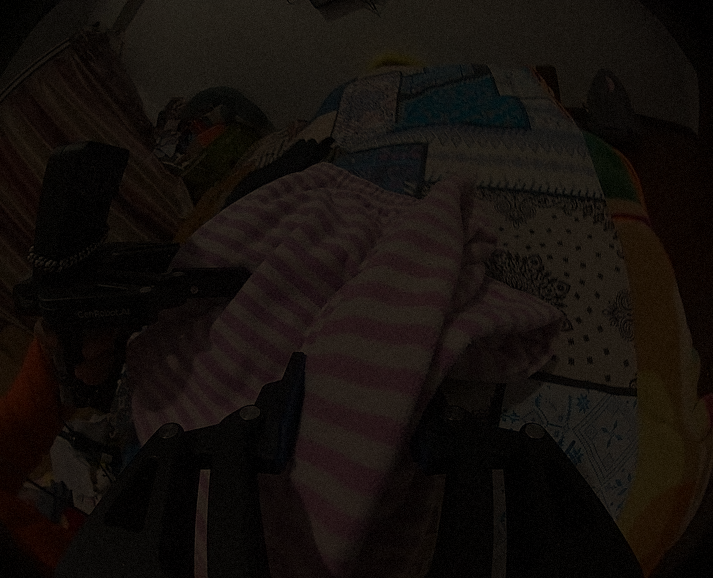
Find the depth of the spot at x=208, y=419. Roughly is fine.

About 5 inches.

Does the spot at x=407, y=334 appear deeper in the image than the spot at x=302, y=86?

no

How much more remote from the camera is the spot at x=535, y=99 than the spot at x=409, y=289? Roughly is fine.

The spot at x=535, y=99 is 7 inches farther back.

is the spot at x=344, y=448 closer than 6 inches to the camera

yes

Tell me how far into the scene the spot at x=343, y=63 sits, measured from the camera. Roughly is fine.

The spot at x=343, y=63 sits about 43 inches away.

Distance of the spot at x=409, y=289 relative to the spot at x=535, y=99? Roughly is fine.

Close to 18 inches.

